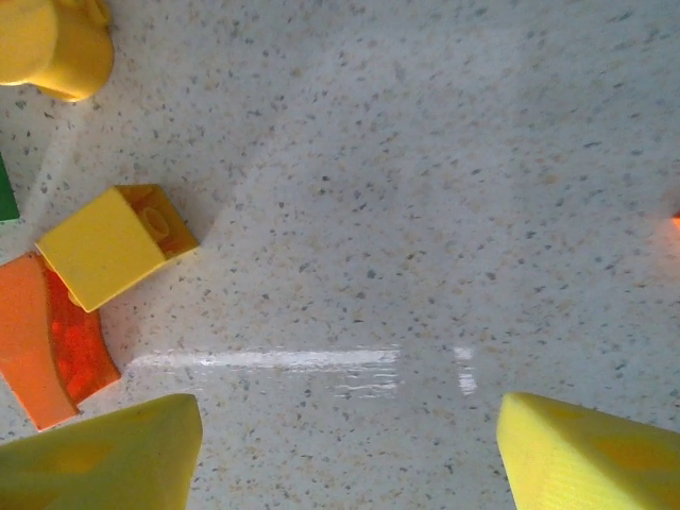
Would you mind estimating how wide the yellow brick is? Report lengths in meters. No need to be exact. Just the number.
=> 0.03
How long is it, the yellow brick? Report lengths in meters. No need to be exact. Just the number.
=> 0.05
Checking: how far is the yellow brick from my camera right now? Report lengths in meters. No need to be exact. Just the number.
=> 0.15
